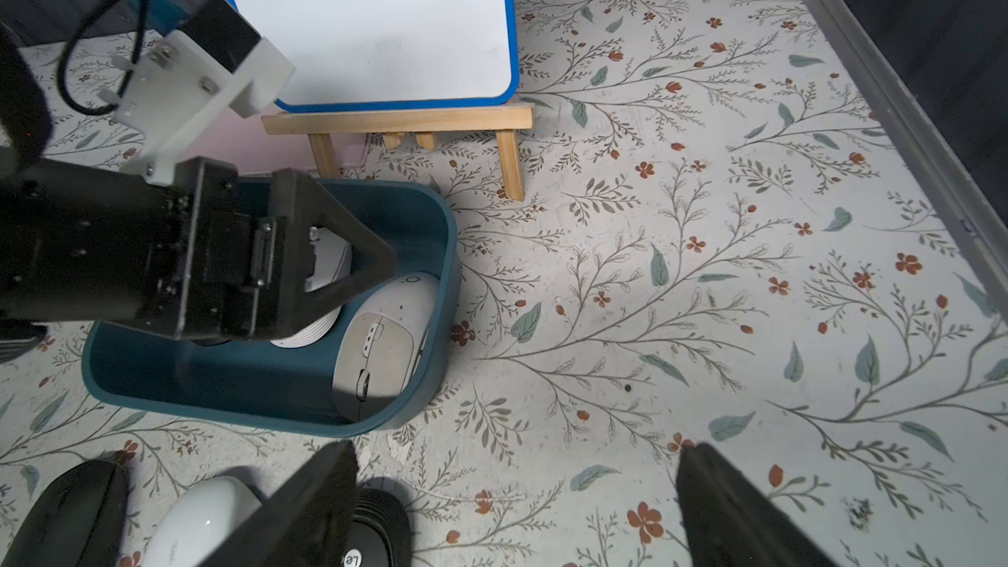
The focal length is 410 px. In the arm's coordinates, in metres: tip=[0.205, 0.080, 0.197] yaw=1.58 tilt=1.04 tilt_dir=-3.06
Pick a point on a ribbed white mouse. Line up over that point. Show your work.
Ribbed white mouse: pixel (379, 354)
Spot straight below the gripper: (562, 496)
Error right in the picture: about -0.115 m
Error up in the picture: about 0.074 m
Picture right, in the arm's axes = (cos(yaw), sin(yaw)) = (cos(1.58), sin(1.58)) = (-0.009, 1.000)
Picture up, in the arm's axes = (-sin(yaw), cos(yaw)) = (-1.000, -0.009)
Move = error right * picture right + error up * picture up = -0.115 * (-0.009, 1.000) + 0.074 * (-1.000, -0.009) = (-0.073, -0.116) m
Target = tip + move = (0.205, 0.080) + (-0.073, -0.116) = (0.132, -0.036) m
Distance to move = sqrt((-0.073)^2 + (-0.116)^2) = 0.137 m
Lined up before the move (within 0.02 m)? 0.137 >= 0.02, so no
